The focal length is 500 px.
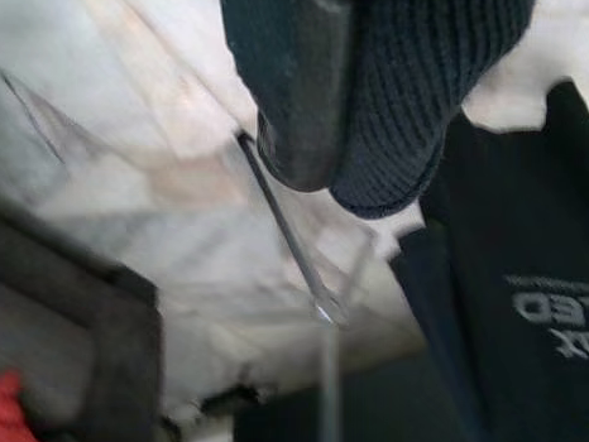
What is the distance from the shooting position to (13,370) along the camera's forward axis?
86.2 centimetres

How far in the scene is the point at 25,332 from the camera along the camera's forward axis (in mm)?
898

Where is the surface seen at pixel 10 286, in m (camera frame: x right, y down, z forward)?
(-0.502, 0.115, 0.934)

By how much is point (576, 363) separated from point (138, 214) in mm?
886

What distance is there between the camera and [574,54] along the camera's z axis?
826mm

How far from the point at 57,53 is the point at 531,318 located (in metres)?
0.796

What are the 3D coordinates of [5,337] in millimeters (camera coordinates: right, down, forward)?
(-476, 193, 871)

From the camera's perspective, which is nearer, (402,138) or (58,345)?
(402,138)

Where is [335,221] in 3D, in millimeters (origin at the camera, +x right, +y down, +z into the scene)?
(92, 1, 1124)

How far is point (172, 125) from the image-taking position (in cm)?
92.9

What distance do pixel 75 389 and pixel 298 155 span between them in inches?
38.95

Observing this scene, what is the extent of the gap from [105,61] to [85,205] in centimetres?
34.1

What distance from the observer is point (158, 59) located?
838 millimetres

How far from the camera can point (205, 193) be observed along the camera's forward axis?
1.051 m

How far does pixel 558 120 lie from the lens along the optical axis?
28.31 inches

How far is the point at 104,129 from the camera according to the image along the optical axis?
3.061 feet

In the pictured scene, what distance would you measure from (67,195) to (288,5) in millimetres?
1077

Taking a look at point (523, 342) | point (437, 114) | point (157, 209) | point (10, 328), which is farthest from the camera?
point (157, 209)

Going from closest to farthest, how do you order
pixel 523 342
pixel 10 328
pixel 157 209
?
pixel 523 342 → pixel 10 328 → pixel 157 209

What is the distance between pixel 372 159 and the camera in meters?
0.072

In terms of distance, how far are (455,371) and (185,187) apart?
29.35 inches

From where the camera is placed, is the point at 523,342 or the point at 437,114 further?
the point at 523,342

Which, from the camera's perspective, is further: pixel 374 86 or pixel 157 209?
pixel 157 209
